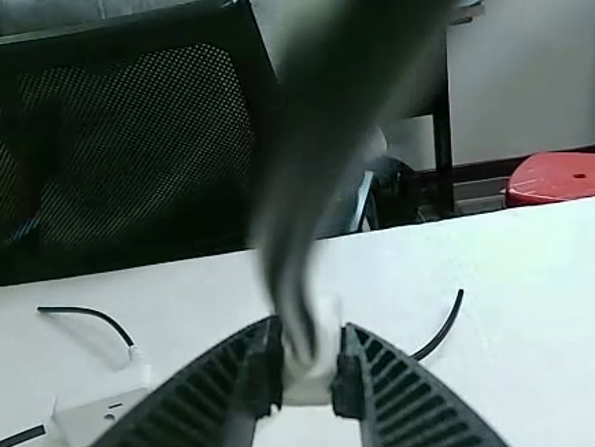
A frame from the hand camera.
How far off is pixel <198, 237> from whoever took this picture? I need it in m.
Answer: 0.666 m.
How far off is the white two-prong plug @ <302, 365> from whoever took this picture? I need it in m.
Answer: 0.125 m.
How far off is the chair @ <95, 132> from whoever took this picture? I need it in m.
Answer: 0.581 m.
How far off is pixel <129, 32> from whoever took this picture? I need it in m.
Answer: 0.513 m.
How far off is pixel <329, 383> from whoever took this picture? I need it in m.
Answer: 0.126 m.
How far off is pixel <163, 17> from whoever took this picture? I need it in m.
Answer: 0.508 m.
